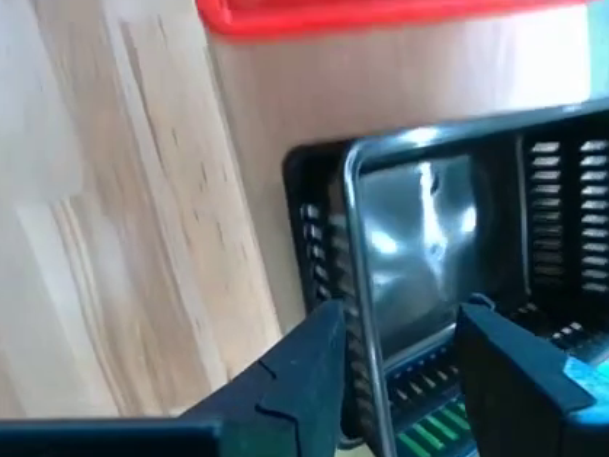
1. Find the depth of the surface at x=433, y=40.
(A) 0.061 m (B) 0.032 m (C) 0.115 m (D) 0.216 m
D
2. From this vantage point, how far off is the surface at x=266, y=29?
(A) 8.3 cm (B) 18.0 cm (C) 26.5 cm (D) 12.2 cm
B
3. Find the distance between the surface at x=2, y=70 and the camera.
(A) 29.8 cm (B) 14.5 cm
A
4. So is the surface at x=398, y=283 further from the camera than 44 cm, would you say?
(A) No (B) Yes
A
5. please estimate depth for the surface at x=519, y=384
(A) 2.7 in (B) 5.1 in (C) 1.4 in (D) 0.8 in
A
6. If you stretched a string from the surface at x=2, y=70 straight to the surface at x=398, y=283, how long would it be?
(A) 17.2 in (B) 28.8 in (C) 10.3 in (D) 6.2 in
C
